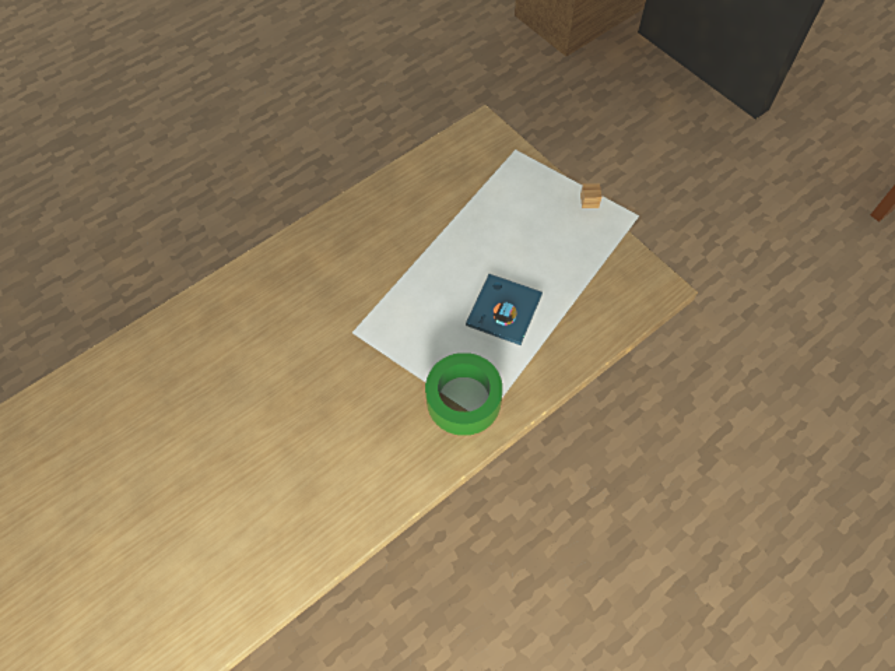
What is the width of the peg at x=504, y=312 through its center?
Around 0.04 meters.

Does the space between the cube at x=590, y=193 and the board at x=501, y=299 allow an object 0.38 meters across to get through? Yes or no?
No.

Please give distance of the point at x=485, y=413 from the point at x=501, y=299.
Around 0.21 meters.

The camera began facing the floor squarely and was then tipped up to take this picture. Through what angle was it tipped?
Around 28 degrees.

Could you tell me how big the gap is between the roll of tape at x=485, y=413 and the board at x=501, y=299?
Around 0.06 meters.

